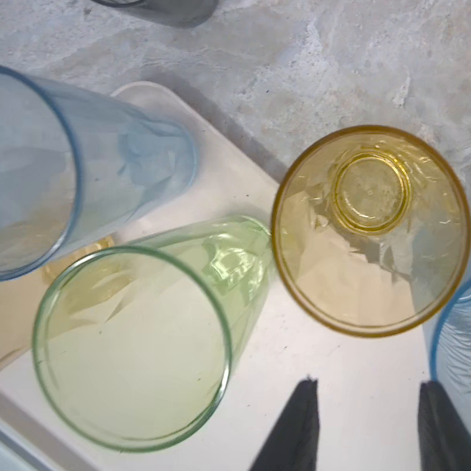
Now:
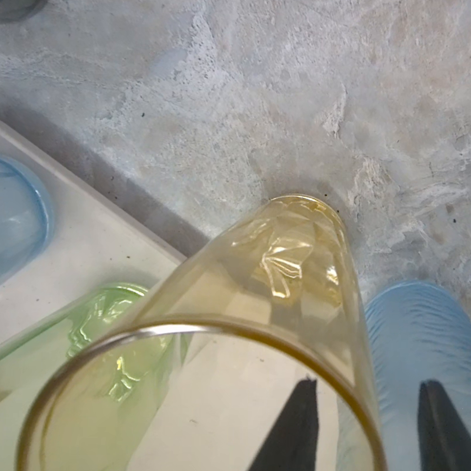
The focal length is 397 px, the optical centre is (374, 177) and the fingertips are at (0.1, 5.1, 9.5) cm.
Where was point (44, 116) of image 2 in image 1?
[199, 91]
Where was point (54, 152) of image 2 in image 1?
[205, 116]
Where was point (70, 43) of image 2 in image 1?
[223, 41]
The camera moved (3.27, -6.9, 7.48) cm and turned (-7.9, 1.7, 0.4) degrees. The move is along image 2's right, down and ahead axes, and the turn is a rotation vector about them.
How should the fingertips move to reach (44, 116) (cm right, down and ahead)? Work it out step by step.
In image 1: (199, 91)
Lens distortion: small
Without the rotation = (199, 91) rotated by (7.9, -1.7, -0.4) degrees = (176, 31)
Disparity in x = 176 - 44 = 132 px
Pixels from centre = 176 - 374 = -198 px
Depth = (focal length * move right - pixels from centre * move ahead) / disparity = (397 * 3.27 - (-198) * 7.48) / 132 = (1298.19 - (-1481.04)) / 132 = 2779.23 / 132 = 21.1 cm
Right of the camera ~ -17.6 cm
Down from the camera ~ -3.1 cm
From the fingertips = (right, down, depth) - fingertips = (-17.6, -3.1, 21.1) - (0.1, 5.1, 9.5) = (-17.7, -8.2, 11.6) cm
Between the fingers? no
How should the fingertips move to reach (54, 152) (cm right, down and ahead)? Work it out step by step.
In image 1: (205, 116)
Lens distortion: small
Without the rotation = (205, 116) rotated by (7.9, -1.7, -0.4) degrees = (185, 58)
Disparity in x = 185 - 54 = 131 px
Pixels from centre = 185 - 374 = -189 px
Depth = (focal length * move right - pixels from centre * move ahead) / disparity = (397 * 3.27 - (-189) * 7.48) / 131 = (1298.19 - (-1413.72)) / 131 = 2711.91 / 131 = 20.7 cm
Right of the camera = (x - centre x) * depth / focal length = (54 - 374) * 20.7 / 397 = -16.7 cm
Down from the camera = (y - centre y) * depth / focal length = (152 - 177) * 20.7 / 397 = -1.3 cm
From the fingertips = (right, down, depth) - fingertips = (-16.7, -1.3, 20.7) - (0.1, 5.1, 9.5) = (-16.8, -6.4, 11.2) cm
Between the fingers? no
